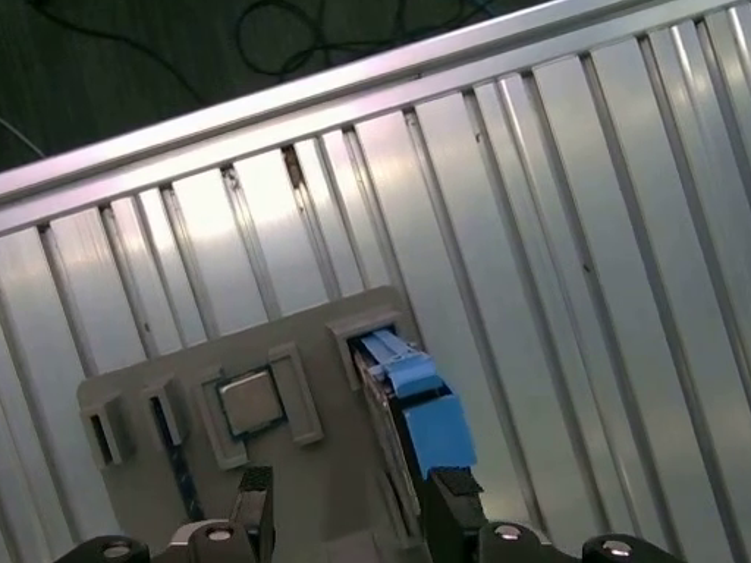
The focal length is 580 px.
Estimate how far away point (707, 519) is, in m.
0.373
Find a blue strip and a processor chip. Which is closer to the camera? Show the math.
Blue strip: pixel (426, 420), depth ≈ 20.6 cm
Processor chip: pixel (250, 403), depth ≈ 34.7 cm
Depths: 20.6 < 34.7
Closer: blue strip
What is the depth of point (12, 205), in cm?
36.6
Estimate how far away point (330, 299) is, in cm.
36.7
